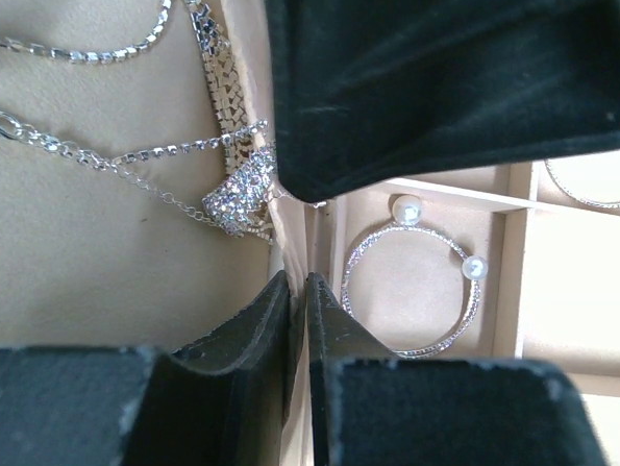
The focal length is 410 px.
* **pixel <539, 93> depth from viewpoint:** 62 millimetres
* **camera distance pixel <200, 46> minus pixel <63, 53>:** 37 millimetres
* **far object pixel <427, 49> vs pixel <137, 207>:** pixel <137, 207>
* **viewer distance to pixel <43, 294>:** 81 millimetres
